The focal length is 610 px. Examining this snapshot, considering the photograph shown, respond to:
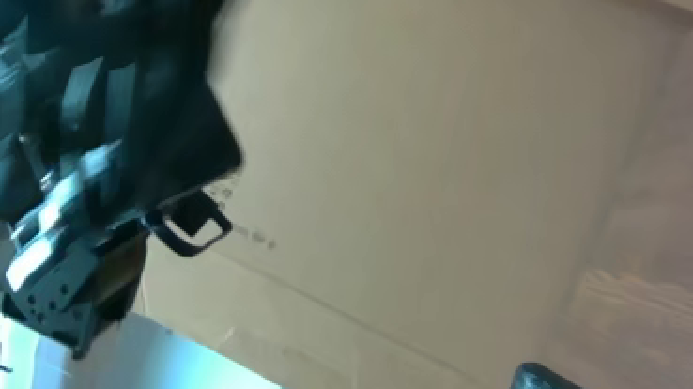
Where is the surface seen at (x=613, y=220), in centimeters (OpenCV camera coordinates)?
(38.5, 3.7, 97.0)

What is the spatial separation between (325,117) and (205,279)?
323 mm

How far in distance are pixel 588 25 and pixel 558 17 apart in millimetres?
45

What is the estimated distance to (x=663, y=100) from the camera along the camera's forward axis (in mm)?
974

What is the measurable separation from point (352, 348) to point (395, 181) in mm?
267

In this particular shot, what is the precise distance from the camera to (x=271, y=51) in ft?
3.25

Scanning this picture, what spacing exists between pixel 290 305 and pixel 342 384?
0.14 metres

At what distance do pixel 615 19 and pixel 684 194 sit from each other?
33.4 cm

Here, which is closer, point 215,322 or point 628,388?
point 628,388

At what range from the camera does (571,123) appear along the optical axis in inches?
38.84

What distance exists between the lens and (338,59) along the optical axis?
0.99 metres

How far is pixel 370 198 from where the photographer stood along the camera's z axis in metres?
0.98

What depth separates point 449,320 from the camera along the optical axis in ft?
3.18

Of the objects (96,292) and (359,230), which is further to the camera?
(359,230)

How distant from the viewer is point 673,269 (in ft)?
2.44

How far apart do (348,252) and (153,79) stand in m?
0.74

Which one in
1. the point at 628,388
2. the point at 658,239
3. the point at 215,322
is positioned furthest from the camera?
the point at 215,322

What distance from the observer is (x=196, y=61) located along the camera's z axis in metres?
0.25

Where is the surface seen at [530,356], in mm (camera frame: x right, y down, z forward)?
(266, 237, 966)

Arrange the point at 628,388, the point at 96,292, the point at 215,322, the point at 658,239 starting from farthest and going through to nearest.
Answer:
the point at 215,322
the point at 658,239
the point at 628,388
the point at 96,292

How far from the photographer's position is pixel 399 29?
993 millimetres

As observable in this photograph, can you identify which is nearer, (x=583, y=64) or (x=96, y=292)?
(x=96, y=292)

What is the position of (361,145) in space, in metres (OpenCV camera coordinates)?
(0.020, -0.078, 0.984)
